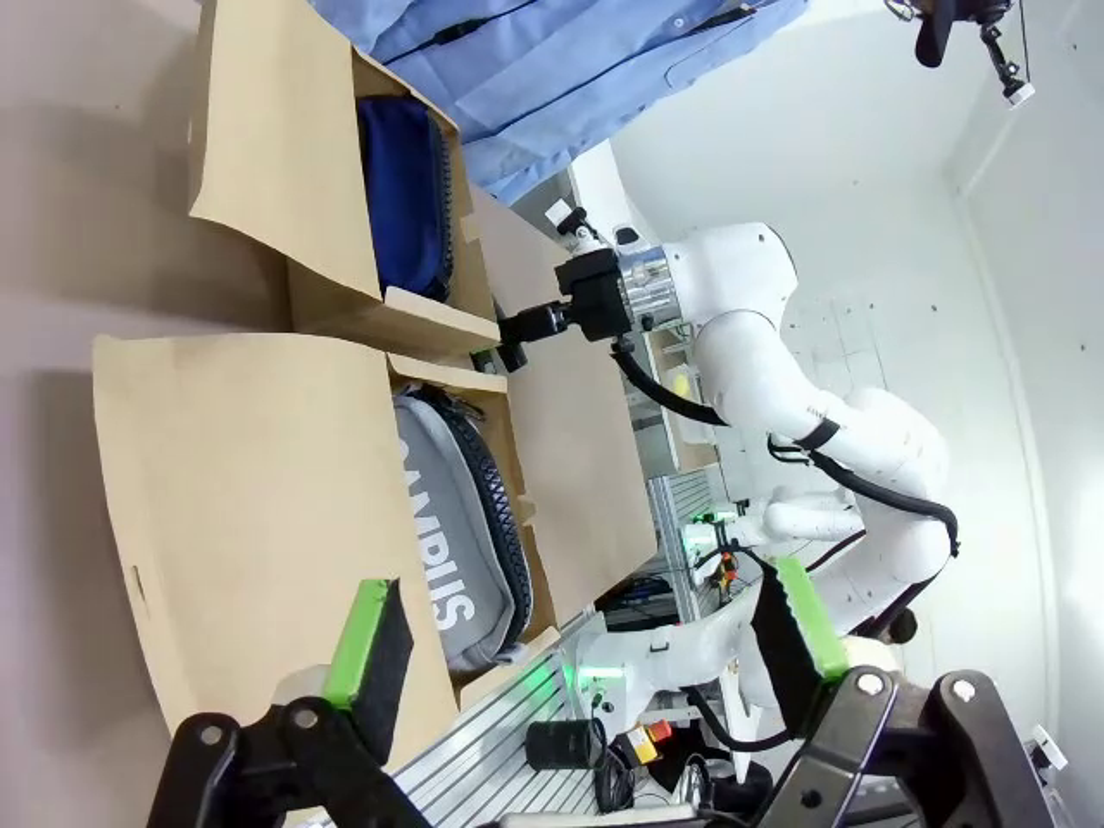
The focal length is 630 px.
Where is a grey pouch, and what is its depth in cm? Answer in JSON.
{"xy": [473, 556], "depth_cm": 44.9}
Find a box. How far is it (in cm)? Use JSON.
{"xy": [278, 176], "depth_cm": 28.9}
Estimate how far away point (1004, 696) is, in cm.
260.8
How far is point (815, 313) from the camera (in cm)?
315.1
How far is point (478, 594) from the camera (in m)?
0.447
